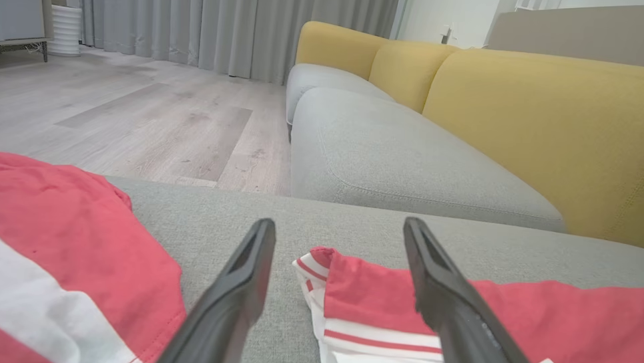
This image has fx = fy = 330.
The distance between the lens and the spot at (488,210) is 61.5 centimeters.
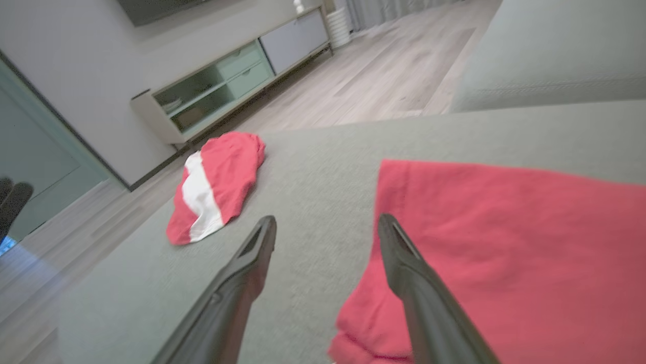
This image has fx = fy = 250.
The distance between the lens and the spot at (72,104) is 159.0 centimeters.
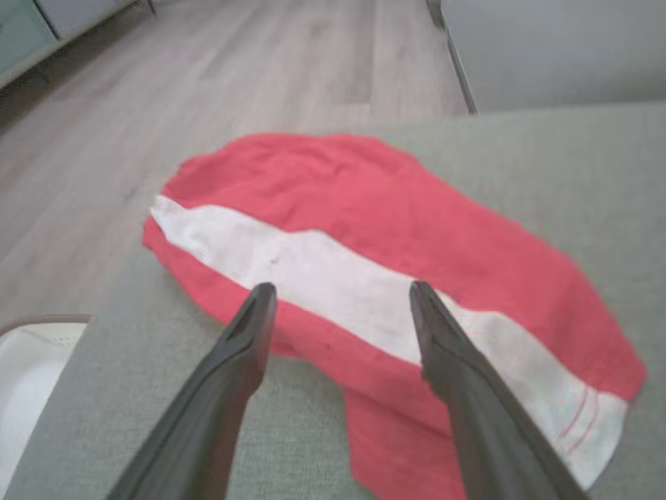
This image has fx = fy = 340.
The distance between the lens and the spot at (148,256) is 25.5 centimeters.
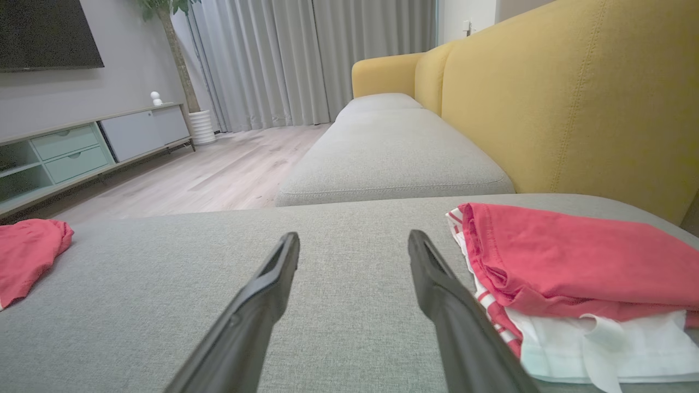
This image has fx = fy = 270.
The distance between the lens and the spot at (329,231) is 34.4 centimeters.
